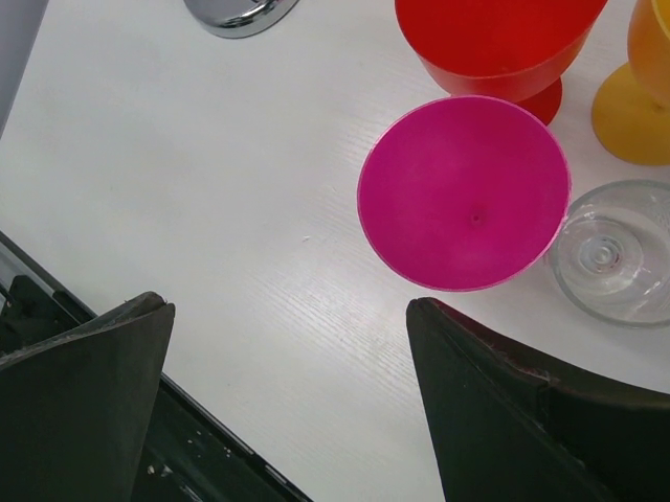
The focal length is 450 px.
From the viewpoint of someone facing the lens, which side is the yellow goblet on when compared to the pink cup located at (464, 185), right or left?
Answer: Left.
Which direction, as seen by the camera, would carry the red cup located at (497, 47) toward the yellow goblet rather than away from it: left or right?
Answer: Right.
If a horizontal line sweeps up the photo from its bottom edge, which would it touch first, the yellow goblet or the pink cup located at (464, 185)?
Answer: The pink cup.
